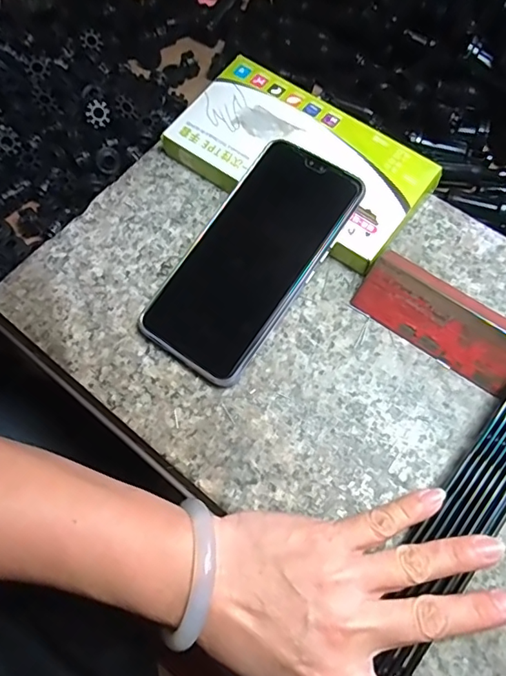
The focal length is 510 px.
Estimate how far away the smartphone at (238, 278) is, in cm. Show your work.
Edges: (324, 159), (178, 360)
Real size parallel to the image plane ≈ 15.8 cm
Apparent size = √((324 − 178)² + (360 − 159)²) = 248 px
Depth = focal length × real size ÷ apparent size = 510 × 15.8 ÷ 248 = 32.5 cm
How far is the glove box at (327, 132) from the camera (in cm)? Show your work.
Edges: (199, 95), (406, 222)
Real size parallel to the image plane ≈ 17.3 cm
Apparent size = √((406 − 199)² + (222 − 95)²) = 243 px
Depth = focal length × real size ÷ apparent size = 510 × 17.3 ÷ 243 = 36.3 cm
